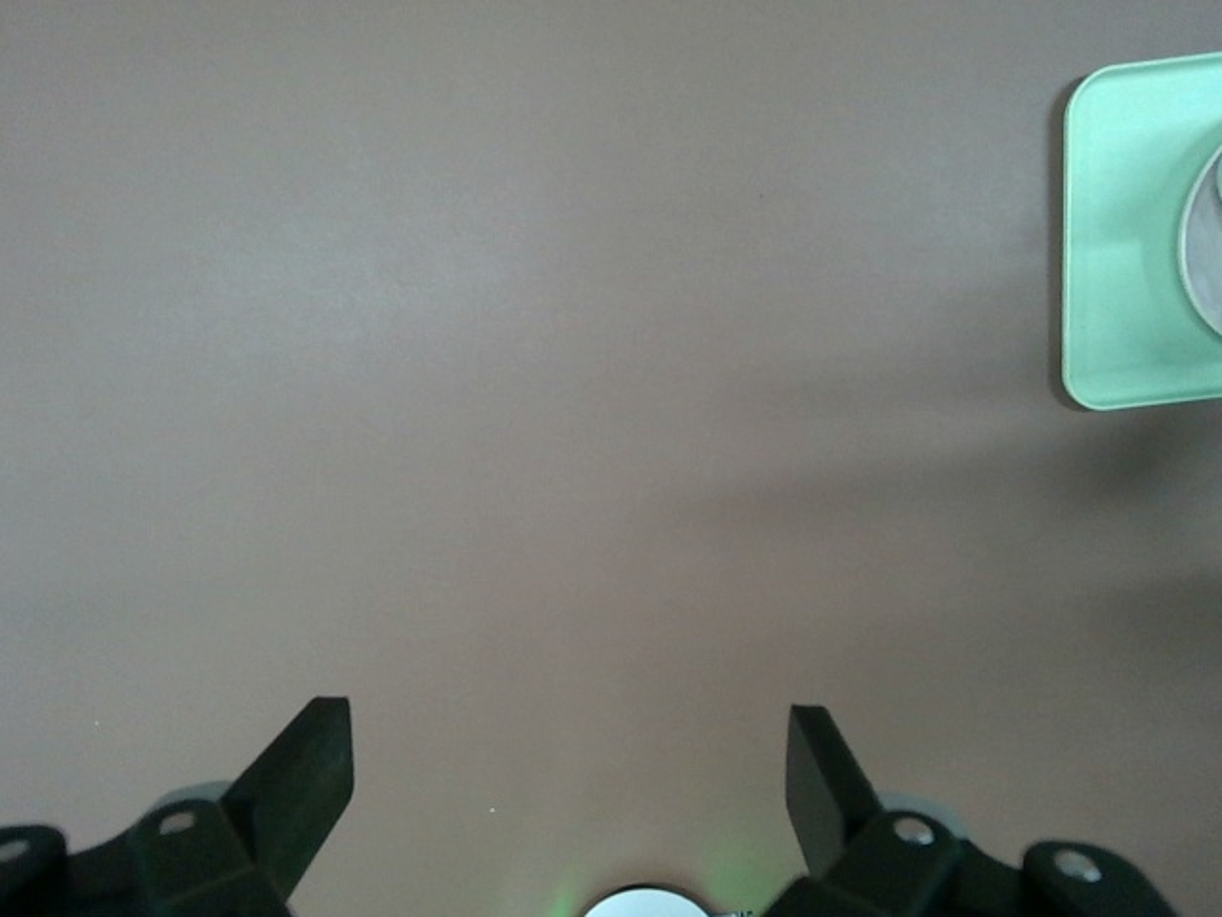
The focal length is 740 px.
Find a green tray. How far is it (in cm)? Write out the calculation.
Position in the image: (1142, 123)
Opposite edges: (1141, 63), (1141, 404)
Size in pixels = 404 - 63 = 341 px
Actual size ≈ 26.6 cm
Depth = focal length · actual size / size in pixels = 740 · 26.6 / 341 = 57.7 cm
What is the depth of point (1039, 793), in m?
0.69
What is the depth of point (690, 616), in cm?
65.3
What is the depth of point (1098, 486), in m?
0.63
